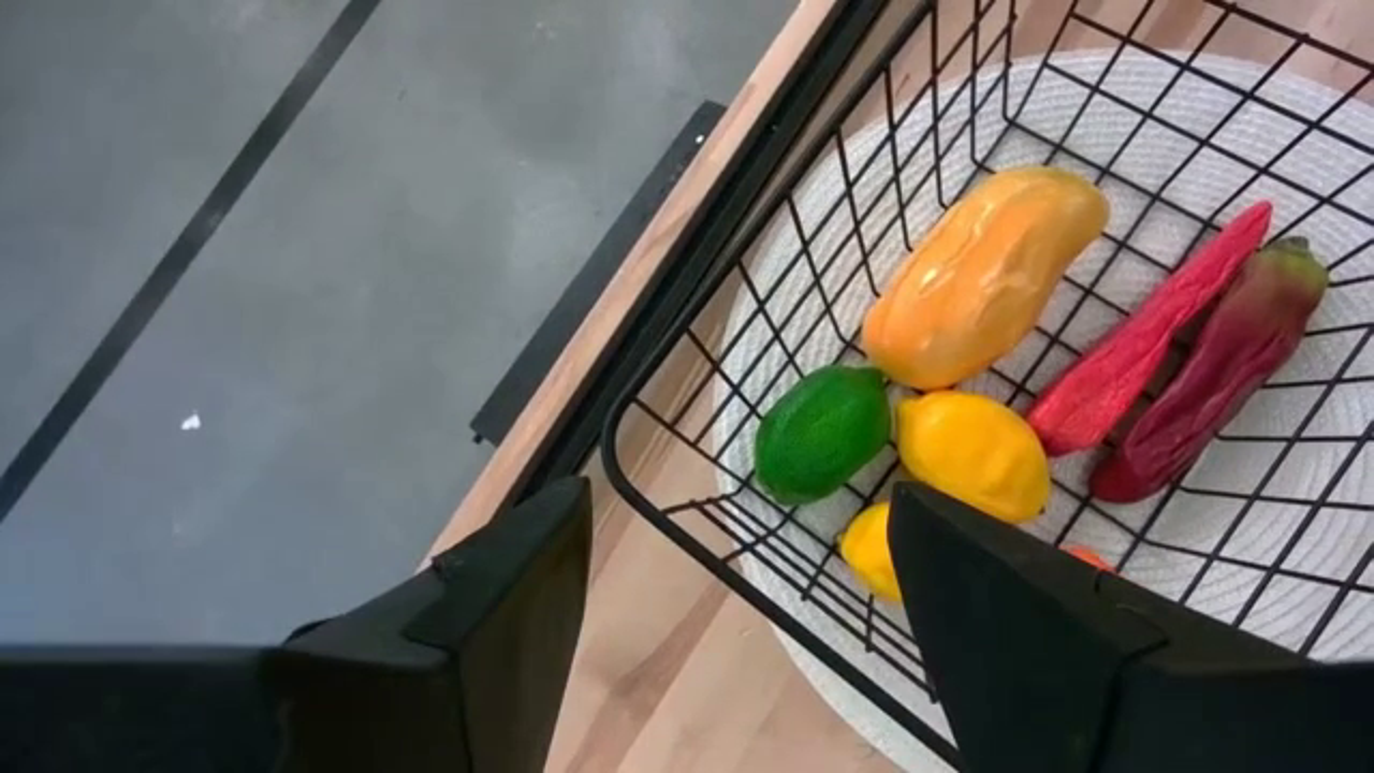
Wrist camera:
**Question:** Quick check: is the orange mango narrow enough for fingers that open to 9 centimeters? Answer yes or no.
**Answer:** Yes

**Question:** Down or up in the picture: which way must the orange mango go to end up at the lemon?
**Answer:** Down

**Question:** If we moved the red chilli instead of the camera, which way sideways would it need to go to be horizontally centred in the photo?
**Answer:** Left

